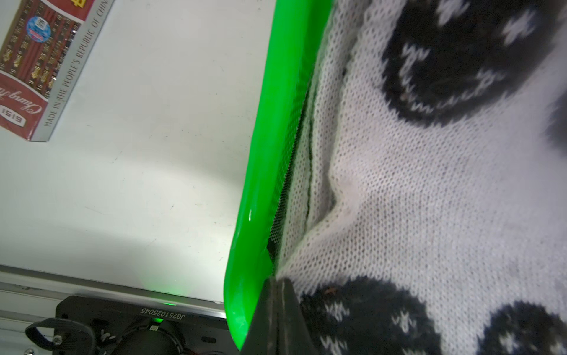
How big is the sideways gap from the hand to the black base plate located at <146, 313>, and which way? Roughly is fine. Left 5 in
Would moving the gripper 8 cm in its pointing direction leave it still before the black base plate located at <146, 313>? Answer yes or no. No
